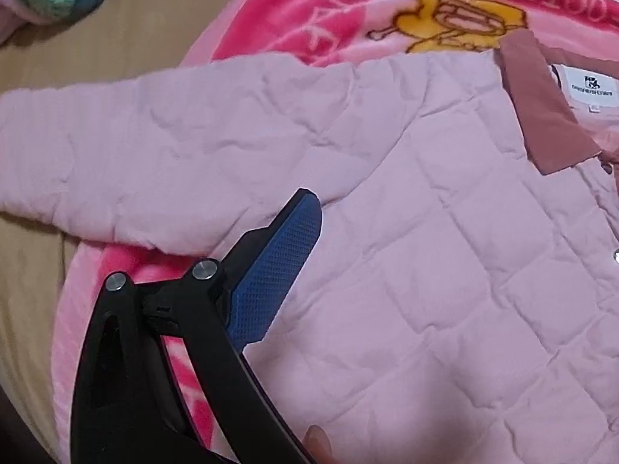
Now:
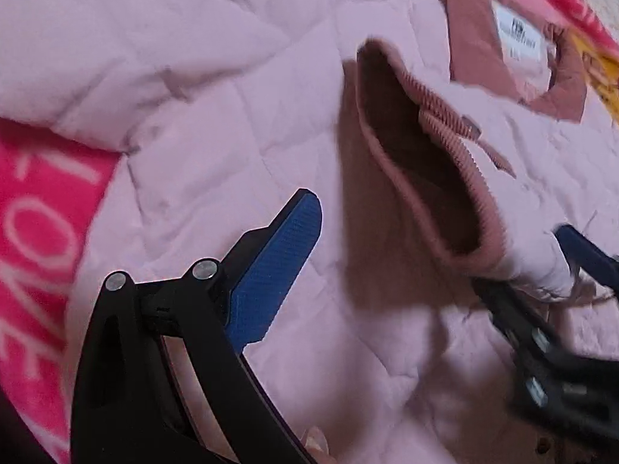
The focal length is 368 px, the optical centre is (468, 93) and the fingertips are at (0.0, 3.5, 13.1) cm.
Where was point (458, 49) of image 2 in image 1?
[529, 127]
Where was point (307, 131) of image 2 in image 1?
[399, 229]
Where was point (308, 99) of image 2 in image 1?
[395, 205]
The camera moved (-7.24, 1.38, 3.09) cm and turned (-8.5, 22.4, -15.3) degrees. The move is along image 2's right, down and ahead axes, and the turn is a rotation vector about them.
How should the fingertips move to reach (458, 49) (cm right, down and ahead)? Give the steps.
In image 1: (529, 127)
Lens distortion: small
Corrected for the turn = (529, 127) rotated by (8.5, -22.4, 15.3) degrees = (381, 68)
Disparity in x = 381 - 458 = -77 px
Pixels from centre = 381 - 468 = -87 px
Depth = (focal length * move right - pixels from centre * move ahead) / disparity = (368 * (-7.24) - (-87) * 3.09) / (-77) = (-2664.32 - (-268.83)) / (-77) = -2395.49 / (-77) = 31.1 cm
Right of the camera = (x - centre x) * depth / focal length = (458 - 468) * 31.1 / 368 = -0.8 cm
Down from the camera = (y - centre y) * depth / focal length = (49 - 93) * 31.1 / 368 = -3.7 cm
From the fingertips = (right, down, depth) - fingertips = (-0.8, -3.7, 31.1) - (0.0, 3.5, 13.1) = (-0.8, -7.2, 18.0) cm
Between the fingers? no
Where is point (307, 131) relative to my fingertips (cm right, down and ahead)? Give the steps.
In image 1: (399, 229)
Lens distortion: small
Corrected for the turn = (399, 229) rotated by (8.5, -22.4, 15.3) degrees = (204, 142)
Disparity in x = 204 - 307 = -103 px
Pixels from centre = 204 - 468 = -264 px
Depth = (focal length * move right - pixels from centre * move ahead) / disparity = (368 * (-7.24) - (-264) * 3.09) / (-103) = (-2664.32 - (-815.76)) / (-103) = -1848.56 / (-103) = 17.9 cm
Right of the camera ~ -8.4 cm
Down from the camera ~ 2.0 cm
From the fingertips = (right, down, depth) - fingertips = (-8.4, 2.0, 17.9) - (0.0, 3.5, 13.1) = (-8.4, -1.5, 4.8) cm
Between the fingers? no
